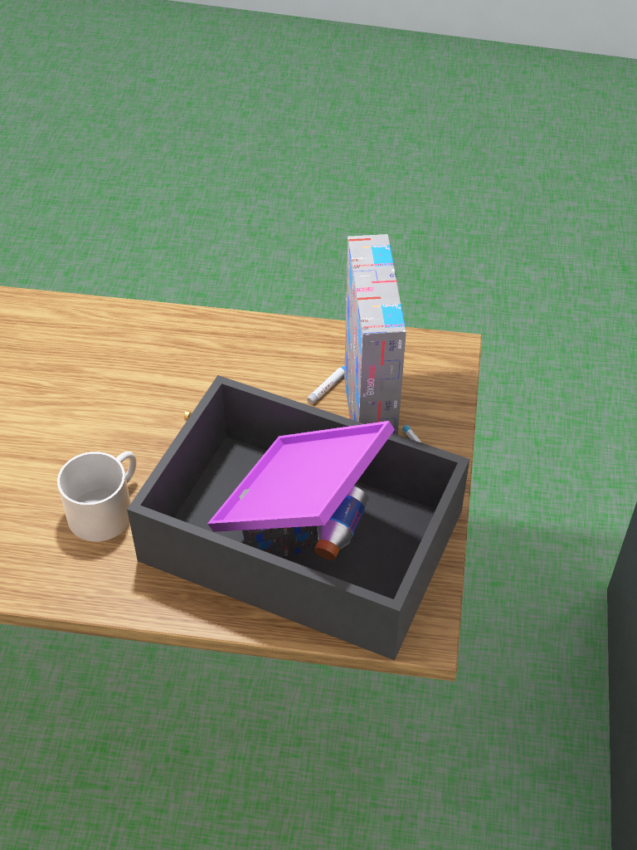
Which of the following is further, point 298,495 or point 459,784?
point 459,784

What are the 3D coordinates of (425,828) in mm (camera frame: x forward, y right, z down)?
(2119, 190, 713)

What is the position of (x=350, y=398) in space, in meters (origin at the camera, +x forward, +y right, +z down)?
(1.778, 0.047, -0.040)

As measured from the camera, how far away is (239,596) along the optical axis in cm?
159.8

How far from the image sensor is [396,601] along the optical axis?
1465 mm

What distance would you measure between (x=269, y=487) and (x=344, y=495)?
163mm

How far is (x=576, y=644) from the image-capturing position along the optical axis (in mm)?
2359

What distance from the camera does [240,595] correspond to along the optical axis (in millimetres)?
1595

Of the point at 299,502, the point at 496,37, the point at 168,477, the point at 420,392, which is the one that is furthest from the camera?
the point at 496,37

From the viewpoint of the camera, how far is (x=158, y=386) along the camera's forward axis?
1858 mm

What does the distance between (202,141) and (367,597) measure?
2234 mm

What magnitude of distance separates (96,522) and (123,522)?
0.156 ft

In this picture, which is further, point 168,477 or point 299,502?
point 168,477

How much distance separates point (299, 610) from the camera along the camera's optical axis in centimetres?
155.7

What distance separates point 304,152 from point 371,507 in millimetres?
1906

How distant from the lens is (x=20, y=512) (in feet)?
5.579

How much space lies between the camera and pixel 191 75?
11.919 feet
